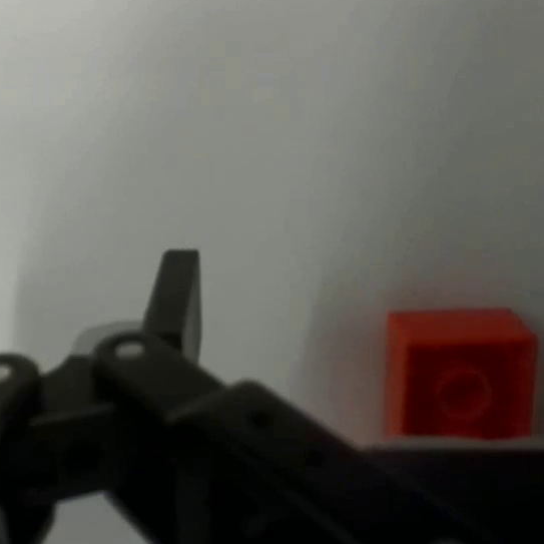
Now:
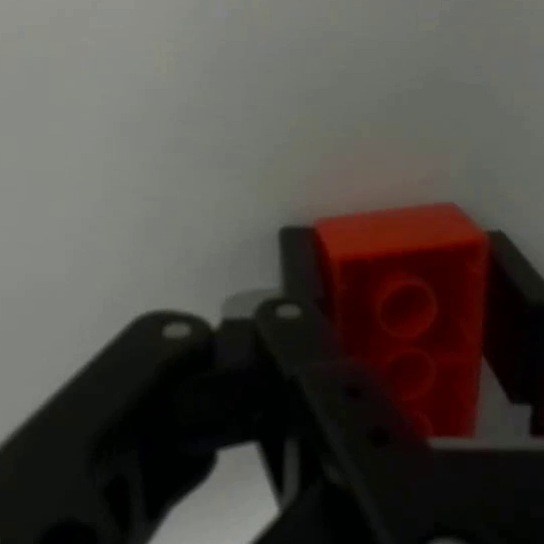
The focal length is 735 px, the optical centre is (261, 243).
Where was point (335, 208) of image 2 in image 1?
[373, 313]
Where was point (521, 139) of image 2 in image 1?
[528, 238]
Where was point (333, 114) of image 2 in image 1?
[359, 237]
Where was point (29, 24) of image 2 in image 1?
[112, 199]
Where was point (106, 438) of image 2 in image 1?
on the gripper
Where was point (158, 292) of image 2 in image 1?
hidden
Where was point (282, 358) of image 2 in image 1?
on the gripper
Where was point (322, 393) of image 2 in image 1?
on the gripper
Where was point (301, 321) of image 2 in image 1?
on the gripper
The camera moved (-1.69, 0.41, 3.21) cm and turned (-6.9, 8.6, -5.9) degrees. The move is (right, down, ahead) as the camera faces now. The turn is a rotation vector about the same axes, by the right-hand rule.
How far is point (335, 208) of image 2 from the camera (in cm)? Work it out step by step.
Match in image 1: (373, 313)
Lens distortion: small
Corrected for the turn = (373, 313) rotated by (6.9, -8.6, 5.9) degrees = (259, 229)
Disparity in x = 259 − 335 = -76 px
Pixels from centre = 259 − 261 = -2 px
Depth = (focal length × move right − pixels from centre × move ahead) / disparity = (735 × (-1.69) − (-2) × 3.21) / (-76) = (-1242.15 − (-6.42)) / (-76) = -1235.73 / (-76) = 16.3 cm
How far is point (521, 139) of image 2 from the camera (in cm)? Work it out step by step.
Match in image 1: (528, 238)
Lens distortion: small
Corrected for the turn = (528, 238) rotated by (6.9, -8.6, 5.9) degrees = (414, 172)
Disparity in x = 414 − 521 = -107 px
Pixels from centre = 414 − 261 = 153 px
Depth = (focal length × move right − pixels from centre × move ahead) / disparity = (735 × (-1.69) − 153 × 3.21) / (-107) = (-1242.15 − 491.13) / (-107) = -1733.28 / (-107) = 16.2 cm
